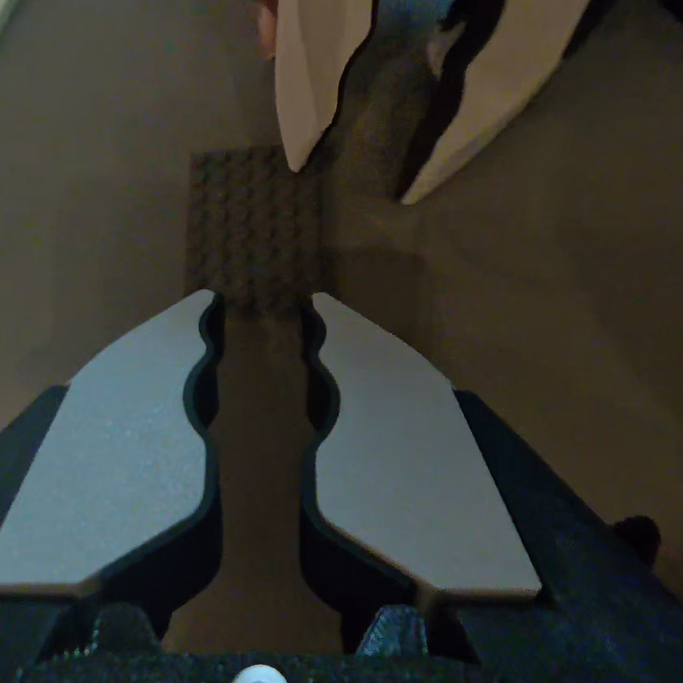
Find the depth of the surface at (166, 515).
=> about 6.8 cm
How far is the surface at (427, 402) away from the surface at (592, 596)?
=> about 3.6 cm
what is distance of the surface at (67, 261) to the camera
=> about 18.2 cm
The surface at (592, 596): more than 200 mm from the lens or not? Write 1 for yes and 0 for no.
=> 0
